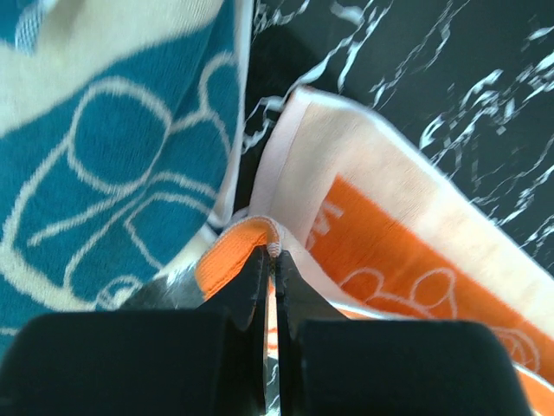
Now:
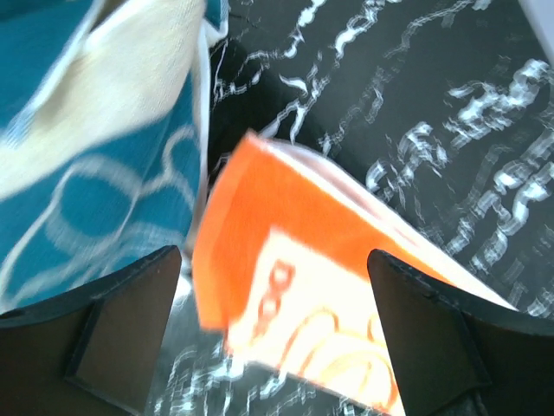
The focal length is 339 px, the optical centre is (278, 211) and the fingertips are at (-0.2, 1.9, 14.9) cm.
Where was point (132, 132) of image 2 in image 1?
[167, 40]
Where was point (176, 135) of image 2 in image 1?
[214, 60]
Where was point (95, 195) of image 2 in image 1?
[124, 117]
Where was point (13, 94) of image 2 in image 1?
out of view
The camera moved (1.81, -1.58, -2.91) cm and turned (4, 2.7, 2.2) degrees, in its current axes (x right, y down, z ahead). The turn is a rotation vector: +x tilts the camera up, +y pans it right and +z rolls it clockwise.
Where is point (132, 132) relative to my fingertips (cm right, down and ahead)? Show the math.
Same point in image 1: (167, 40)
Lens distortion: small
With the camera's turn undone = (167, 40) rotated by (-4, -2.7, -2.2) degrees = (147, 71)
Disparity in y = 71 - 132 = -61 px
Pixels from centre = 71 - 211 = -140 px
Depth = (focal length · move down - pixels from centre · move ahead) / disparity = (339 · (-1.58) - (-140) · (-2.91)) / (-61) = (-535.62 - 407.4) / (-61) = -943.02 / (-61) = 15.5 cm
Right of the camera = (x - centre x) · depth / focal length = (132 - 278) · 15.5 / 339 = -6.7 cm
Down from the camera = (y - centre y) · depth / focal length = (132 - 211) · 15.5 / 339 = -3.6 cm
From the fingertips = (right, down, depth) - fingertips = (-6.7, -3.6, 15.5) - (-0.2, 1.9, 14.9) = (-6.5, -5.5, 0.6) cm
Would the fingertips close on that exact spot? no
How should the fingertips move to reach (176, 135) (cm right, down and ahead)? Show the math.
Same point in image 1: (214, 60)
Lens distortion: small
With the camera's turn undone = (214, 60) rotated by (-4, -2.7, -2.2) degrees = (194, 89)
Disparity in y = 89 - 135 = -46 px
Pixels from centre = 89 - 211 = -122 px
Depth = (focal length · move down - pixels from centre · move ahead) / disparity = (339 · (-1.58) - (-122) · (-2.91)) / (-46) = (-535.62 - 355.02) / (-46) = -890.64 / (-46) = 19.4 cm
Right of the camera = (x - centre x) · depth / focal length = (176 - 278) · 19.4 / 339 = -5.8 cm
Down from the camera = (y - centre y) · depth / focal length = (135 - 211) · 19.4 / 339 = -4.3 cm
From the fingertips = (right, down, depth) - fingertips = (-5.8, -4.3, 19.4) - (-0.2, 1.9, 14.9) = (-5.6, -6.2, 4.5) cm
Would the fingertips close on that exact spot? no
